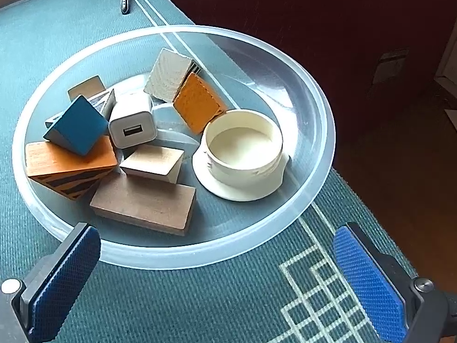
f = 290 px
Of the white block at (166, 75) and the brown wooden slab, which one is farther from the camera? Answer in a sentence. Answer: It's the white block.
Between the blue wedge and the cream round lid, which is nearer the lens? Tell me briefly. Answer: Should be the blue wedge.
What distance is the white USB charger from the camera at? Answer in a sentence. Answer: It's about 17.4 cm away.
More than 5 cm wide: is that true of the orange textured block at (199, 103)? (Y/N) Answer: N
